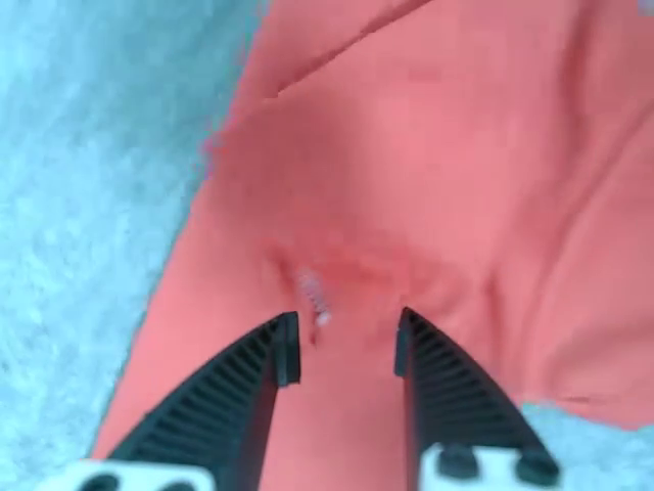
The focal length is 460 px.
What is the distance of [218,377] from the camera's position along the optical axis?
0.10 metres

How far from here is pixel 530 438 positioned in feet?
0.27

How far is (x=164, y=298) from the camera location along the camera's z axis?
7.29 inches

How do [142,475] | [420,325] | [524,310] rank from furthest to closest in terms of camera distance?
1. [524,310]
2. [420,325]
3. [142,475]

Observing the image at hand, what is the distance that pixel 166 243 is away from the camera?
176 millimetres

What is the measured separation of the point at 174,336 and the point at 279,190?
77 millimetres

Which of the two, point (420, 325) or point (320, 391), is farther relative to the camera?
point (320, 391)

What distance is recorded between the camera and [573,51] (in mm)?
132

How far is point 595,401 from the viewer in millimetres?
181

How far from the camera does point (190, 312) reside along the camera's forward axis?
0.19 meters

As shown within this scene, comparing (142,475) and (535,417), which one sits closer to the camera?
(142,475)

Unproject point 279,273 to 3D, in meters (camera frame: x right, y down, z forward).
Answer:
(-0.015, 0.013, 0.177)

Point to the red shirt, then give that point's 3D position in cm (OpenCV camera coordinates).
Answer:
(429, 152), at (3.6, -2.8, 15.1)

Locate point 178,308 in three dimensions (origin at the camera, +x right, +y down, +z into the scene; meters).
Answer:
(-0.056, 0.027, 0.186)

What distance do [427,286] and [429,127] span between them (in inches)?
2.27

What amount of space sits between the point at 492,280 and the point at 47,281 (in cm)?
16.9

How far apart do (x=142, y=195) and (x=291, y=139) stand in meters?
0.06

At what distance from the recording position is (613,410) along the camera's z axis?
0.602 ft
